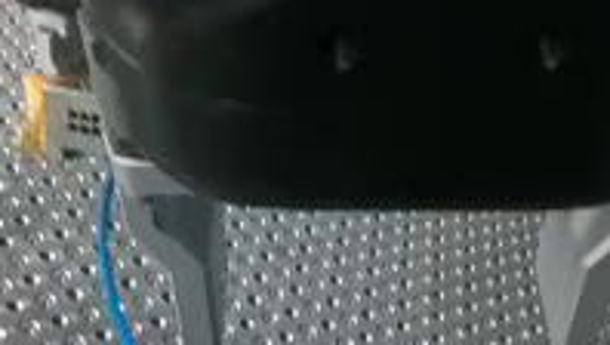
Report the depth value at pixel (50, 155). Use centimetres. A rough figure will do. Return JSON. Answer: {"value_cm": 31}
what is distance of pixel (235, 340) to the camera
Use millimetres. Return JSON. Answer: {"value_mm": 437}
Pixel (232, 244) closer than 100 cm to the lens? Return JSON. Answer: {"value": true}
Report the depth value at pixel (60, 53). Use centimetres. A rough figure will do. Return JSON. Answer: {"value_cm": 30}
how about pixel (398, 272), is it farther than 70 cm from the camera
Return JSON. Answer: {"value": false}
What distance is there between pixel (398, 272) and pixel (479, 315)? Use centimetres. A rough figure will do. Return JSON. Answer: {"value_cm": 5}
